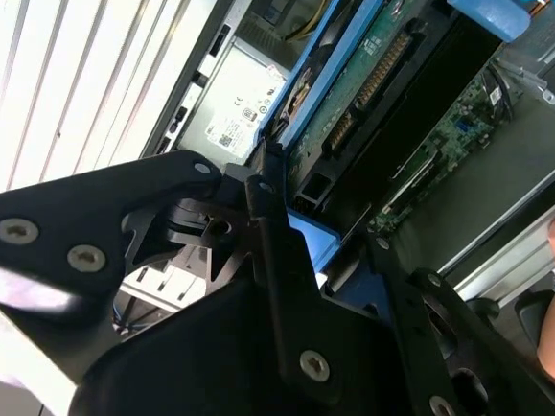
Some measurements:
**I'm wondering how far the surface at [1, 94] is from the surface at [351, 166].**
approx. 55.7cm

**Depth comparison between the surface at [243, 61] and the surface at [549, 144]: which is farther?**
the surface at [549, 144]

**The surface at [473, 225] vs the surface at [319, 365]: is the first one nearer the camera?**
no

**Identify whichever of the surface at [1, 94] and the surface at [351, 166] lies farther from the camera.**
the surface at [1, 94]

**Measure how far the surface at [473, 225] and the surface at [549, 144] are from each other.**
approx. 11.1cm

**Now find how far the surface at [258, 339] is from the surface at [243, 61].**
approx. 28.5cm

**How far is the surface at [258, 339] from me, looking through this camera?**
approx. 7.2cm

